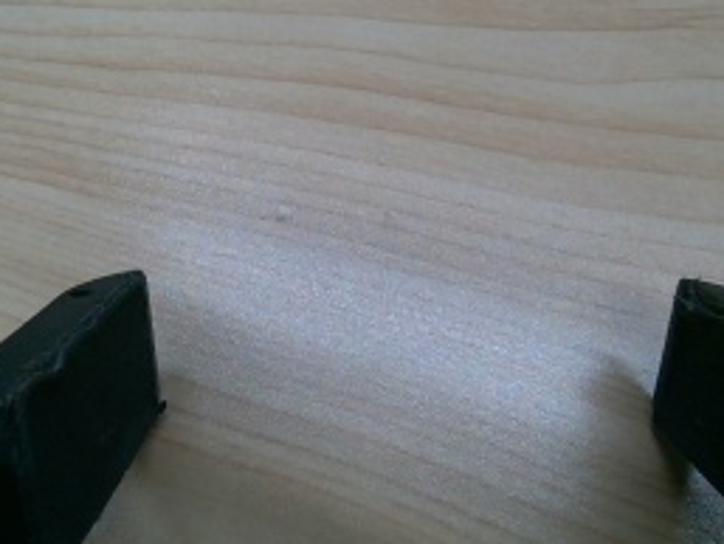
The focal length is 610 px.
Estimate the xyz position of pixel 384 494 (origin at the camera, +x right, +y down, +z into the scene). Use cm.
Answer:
(0.3, 3.4, 9.3)

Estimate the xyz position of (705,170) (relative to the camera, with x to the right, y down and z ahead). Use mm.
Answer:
(68, -20, 123)

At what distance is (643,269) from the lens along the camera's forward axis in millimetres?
112

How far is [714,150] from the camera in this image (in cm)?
12.6

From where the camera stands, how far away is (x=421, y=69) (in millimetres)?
135

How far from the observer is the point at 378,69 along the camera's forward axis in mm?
134

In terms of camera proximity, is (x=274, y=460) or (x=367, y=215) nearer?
(x=274, y=460)

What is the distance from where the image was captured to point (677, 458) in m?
0.097

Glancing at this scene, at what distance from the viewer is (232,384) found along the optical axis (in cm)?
10.1

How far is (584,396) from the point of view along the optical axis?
10.1 centimetres

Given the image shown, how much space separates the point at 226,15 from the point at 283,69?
22mm

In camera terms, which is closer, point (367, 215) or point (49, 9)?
point (367, 215)

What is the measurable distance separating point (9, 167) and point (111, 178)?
2.1 centimetres

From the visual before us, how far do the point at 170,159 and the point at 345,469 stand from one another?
70mm

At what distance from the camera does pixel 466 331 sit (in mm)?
106

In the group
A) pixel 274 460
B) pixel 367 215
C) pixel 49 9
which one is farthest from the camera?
pixel 49 9

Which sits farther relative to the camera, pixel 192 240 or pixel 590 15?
pixel 590 15

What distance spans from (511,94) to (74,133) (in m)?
0.091

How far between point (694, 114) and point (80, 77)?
0.131 metres

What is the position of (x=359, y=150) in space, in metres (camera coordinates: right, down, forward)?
(-0.001, -0.024, 0.124)

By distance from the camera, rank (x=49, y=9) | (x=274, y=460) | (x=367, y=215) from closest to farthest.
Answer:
(x=274, y=460) < (x=367, y=215) < (x=49, y=9)

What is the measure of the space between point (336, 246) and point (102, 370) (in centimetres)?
5.1

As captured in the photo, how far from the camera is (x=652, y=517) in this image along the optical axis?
92 millimetres
